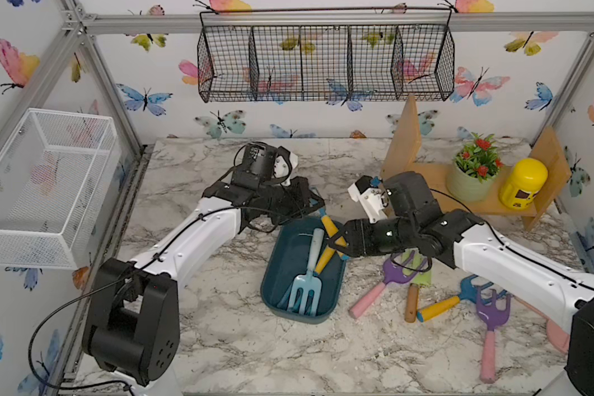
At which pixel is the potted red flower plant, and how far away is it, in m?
(480, 149), 0.901 m
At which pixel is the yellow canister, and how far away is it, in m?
(527, 176), 0.921 m
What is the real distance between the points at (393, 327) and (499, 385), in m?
0.224
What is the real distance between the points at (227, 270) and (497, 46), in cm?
84.9
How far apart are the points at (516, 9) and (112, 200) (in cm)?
113.7
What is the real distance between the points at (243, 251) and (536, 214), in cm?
70.0
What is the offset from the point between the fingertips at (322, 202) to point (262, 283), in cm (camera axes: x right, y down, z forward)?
-12.7, 17.2, 1.5
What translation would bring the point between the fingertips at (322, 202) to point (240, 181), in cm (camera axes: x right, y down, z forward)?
-14.0, -4.0, -16.7
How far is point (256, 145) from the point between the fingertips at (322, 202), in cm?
22.4
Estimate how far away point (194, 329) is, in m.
0.897
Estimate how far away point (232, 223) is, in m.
0.623
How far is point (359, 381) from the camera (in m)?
0.834
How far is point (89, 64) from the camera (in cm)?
101.4
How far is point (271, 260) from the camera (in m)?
0.923
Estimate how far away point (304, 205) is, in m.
0.766
